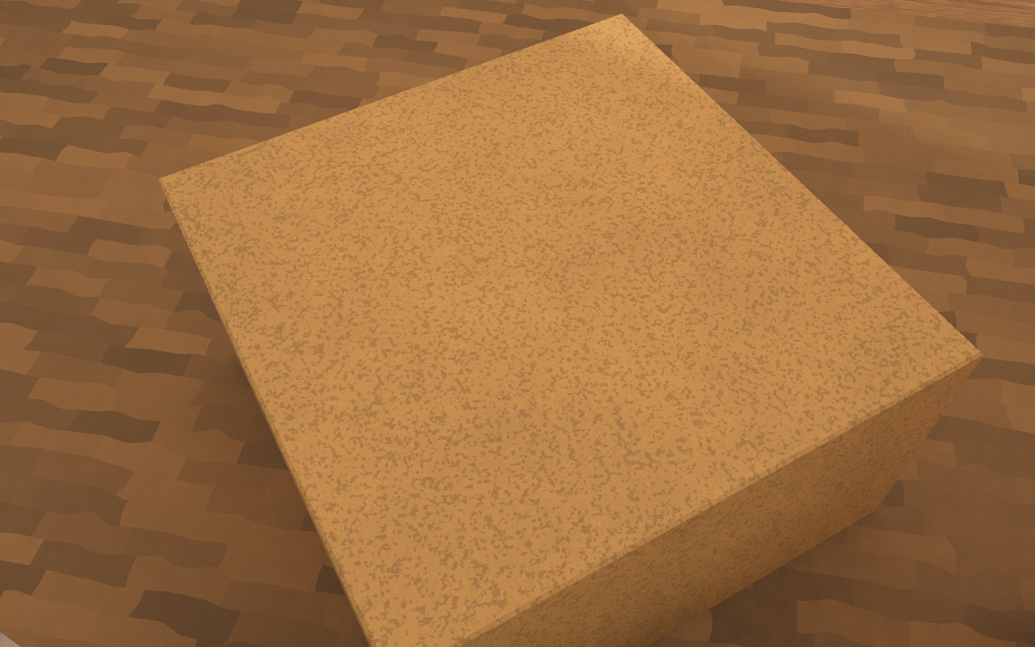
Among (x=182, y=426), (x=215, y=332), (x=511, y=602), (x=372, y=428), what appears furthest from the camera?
(x=215, y=332)

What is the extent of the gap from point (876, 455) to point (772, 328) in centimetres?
4.3

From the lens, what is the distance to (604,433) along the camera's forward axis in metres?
0.190

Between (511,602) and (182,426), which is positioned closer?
(511,602)

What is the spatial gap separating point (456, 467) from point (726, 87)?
0.251 meters

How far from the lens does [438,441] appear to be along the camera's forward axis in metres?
0.189

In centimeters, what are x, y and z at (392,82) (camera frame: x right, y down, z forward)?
(-5.2, -10.0, 38.3)

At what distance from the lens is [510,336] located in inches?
8.08

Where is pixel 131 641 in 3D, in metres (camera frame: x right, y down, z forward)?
(-0.103, 0.085, 0.245)

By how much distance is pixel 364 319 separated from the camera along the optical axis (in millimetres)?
209

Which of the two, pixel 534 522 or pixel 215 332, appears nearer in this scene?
pixel 534 522

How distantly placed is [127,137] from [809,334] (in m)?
0.282

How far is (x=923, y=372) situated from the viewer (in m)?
0.198

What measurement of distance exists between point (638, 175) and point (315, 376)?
97mm

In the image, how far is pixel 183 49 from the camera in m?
0.398

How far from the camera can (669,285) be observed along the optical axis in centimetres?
21.4

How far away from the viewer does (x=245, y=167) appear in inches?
9.41

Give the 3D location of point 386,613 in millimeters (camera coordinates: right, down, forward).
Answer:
(-24, 53, 168)

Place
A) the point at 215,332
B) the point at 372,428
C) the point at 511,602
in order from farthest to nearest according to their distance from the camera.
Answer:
the point at 215,332 > the point at 372,428 > the point at 511,602

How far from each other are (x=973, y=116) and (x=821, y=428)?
23.7cm

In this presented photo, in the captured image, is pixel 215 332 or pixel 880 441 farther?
pixel 215 332

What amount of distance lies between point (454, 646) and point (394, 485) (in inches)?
1.36

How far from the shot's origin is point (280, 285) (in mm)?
215
